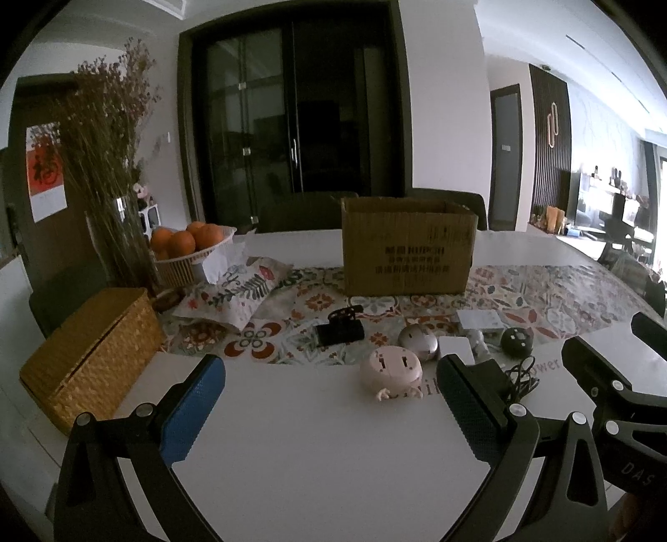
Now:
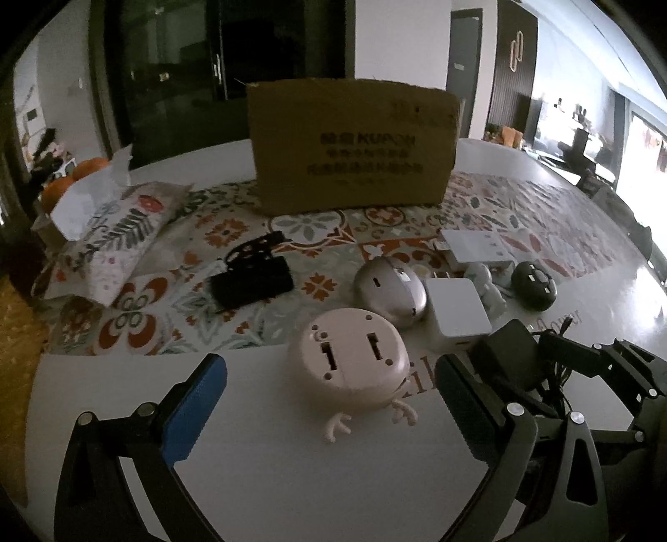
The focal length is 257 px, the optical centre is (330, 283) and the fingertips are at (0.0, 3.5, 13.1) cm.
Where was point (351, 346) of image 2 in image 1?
[393, 360]
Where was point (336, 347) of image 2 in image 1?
[386, 360]
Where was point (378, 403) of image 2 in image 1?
[404, 386]
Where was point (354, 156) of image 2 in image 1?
[405, 261]
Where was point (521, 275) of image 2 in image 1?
[506, 336]
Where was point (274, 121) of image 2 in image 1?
[358, 237]
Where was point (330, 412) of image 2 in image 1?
[380, 389]
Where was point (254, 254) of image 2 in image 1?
[344, 316]
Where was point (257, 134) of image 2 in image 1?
[347, 244]
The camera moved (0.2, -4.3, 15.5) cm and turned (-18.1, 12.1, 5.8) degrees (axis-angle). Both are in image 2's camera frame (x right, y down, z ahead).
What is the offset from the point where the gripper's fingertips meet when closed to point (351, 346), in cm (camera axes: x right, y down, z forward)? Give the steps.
Match in image 1: (393, 360)
Lens distortion: small
With the camera's turn undone = (393, 360) rotated by (18.1, -12.1, -5.8) degrees = (339, 272)
Disparity in y = 272 - 346 = -74 px
Pixels from centre = 272 - 283 = -11 px
Depth = (focal length · move down - pixels from centre · move ahead) / disparity = (257 · (-4.3) - (-11) · 15.5) / (-74) = (-1105.1 - (-170.5)) / (-74) = -934.6 / (-74) = 12.6 cm
Right of the camera = (x - centre x) · depth / focal length = (351 - 330) · 12.6 / 257 = 1.0 cm
Down from the camera = (y - centre y) · depth / focal length = (346 - 283) · 12.6 / 257 = 3.1 cm
From the fingertips = (right, down, depth) - fingertips = (1.0, 3.1, 12.6) - (0.0, 3.5, 13.1) = (1.0, -0.4, -0.5) cm
Between the fingers? yes
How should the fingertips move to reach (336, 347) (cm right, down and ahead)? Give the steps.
Match in image 1: (386, 360)
Lens distortion: small
With the camera's turn undone = (386, 360) rotated by (18.1, -12.1, -5.8) degrees = (332, 273)
Disparity in y = 273 - 347 = -74 px
Pixels from centre = 273 - 283 = -10 px
Depth = (focal length · move down - pixels from centre · move ahead) / disparity = (257 · (-4.3) - (-10) · 15.5) / (-74) = (-1105.1 - (-155)) / (-74) = -950.1 / (-74) = 12.8 cm
Right of the camera = (x - centre x) · depth / focal length = (336 - 330) · 12.8 / 257 = 0.3 cm
Down from the camera = (y - centre y) · depth / focal length = (347 - 283) · 12.8 / 257 = 3.2 cm
From the fingertips = (right, down, depth) - fingertips = (0.3, 3.2, 12.8) - (0.0, 3.5, 13.1) = (0.3, -0.3, -0.3) cm
Between the fingers? yes
